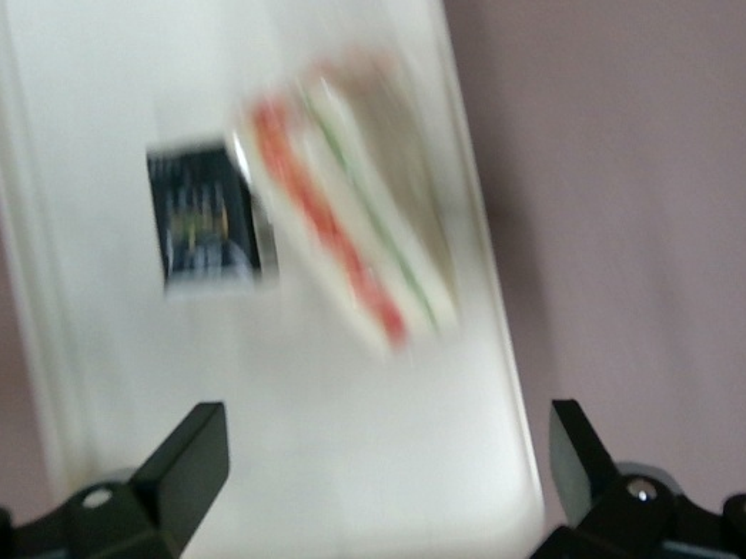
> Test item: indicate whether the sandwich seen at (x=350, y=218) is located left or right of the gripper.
Left
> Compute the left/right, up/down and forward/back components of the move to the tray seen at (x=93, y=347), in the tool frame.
Left: 18.5 centimeters, then down: 4.2 centimeters, then forward: 15.5 centimeters
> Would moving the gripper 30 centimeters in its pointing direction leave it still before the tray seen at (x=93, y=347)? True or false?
False
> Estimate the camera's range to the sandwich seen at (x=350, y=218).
21.4 centimeters
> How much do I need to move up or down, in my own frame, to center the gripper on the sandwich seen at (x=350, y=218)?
Up: 4.5 centimeters
